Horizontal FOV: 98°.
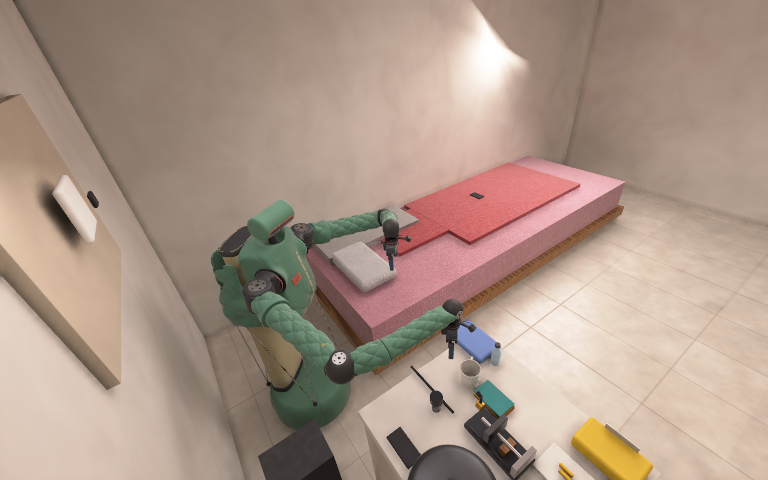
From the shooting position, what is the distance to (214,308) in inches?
110.08

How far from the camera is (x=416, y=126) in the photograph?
3197 mm

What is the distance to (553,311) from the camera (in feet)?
9.142

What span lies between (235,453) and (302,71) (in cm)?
254.9

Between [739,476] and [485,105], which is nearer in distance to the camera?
[739,476]

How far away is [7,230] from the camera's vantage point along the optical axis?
2.091ft

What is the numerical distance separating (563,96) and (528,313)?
3.129m

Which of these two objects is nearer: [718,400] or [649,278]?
[718,400]

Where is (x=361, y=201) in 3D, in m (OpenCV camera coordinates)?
(-0.215, -0.369, 3.198)

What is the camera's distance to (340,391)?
2.147 m

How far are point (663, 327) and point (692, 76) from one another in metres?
2.830

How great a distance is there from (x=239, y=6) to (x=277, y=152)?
3.012ft

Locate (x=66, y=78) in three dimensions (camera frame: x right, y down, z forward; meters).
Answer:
(-1.678, -0.854, 1.766)

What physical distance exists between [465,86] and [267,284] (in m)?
2.867

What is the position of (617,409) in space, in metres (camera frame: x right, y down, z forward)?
(1.456, 1.057, 2.082)

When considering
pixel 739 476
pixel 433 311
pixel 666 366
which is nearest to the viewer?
pixel 433 311

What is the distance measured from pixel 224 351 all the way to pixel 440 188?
264.6cm

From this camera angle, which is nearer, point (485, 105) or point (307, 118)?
point (307, 118)

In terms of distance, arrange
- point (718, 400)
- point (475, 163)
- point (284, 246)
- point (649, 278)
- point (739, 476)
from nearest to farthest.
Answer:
point (284, 246) < point (739, 476) < point (718, 400) < point (649, 278) < point (475, 163)

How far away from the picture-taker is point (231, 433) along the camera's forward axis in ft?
7.085

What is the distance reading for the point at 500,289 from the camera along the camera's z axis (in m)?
2.867

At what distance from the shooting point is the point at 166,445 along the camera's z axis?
40.34 inches

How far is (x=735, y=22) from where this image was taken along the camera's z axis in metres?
3.159
